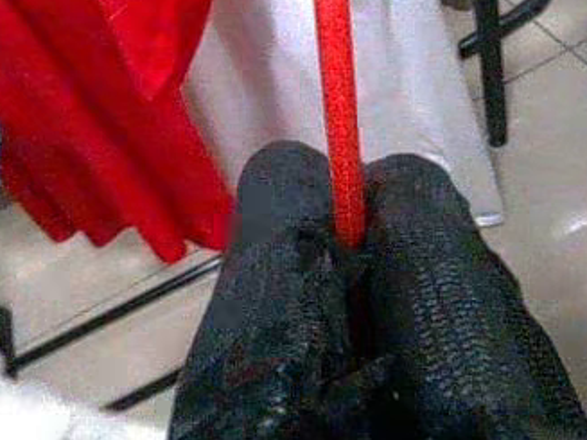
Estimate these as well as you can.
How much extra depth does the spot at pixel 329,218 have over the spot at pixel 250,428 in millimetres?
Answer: 22 mm
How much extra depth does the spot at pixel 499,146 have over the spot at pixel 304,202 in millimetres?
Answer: 913 mm
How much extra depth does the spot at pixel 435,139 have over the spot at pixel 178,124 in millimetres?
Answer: 138 mm
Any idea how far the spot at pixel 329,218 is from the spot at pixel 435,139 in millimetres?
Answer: 703 mm
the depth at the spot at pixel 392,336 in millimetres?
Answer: 66 mm
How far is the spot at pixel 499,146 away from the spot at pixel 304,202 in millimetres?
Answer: 961 mm
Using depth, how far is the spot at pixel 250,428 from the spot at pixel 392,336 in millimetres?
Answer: 16 mm
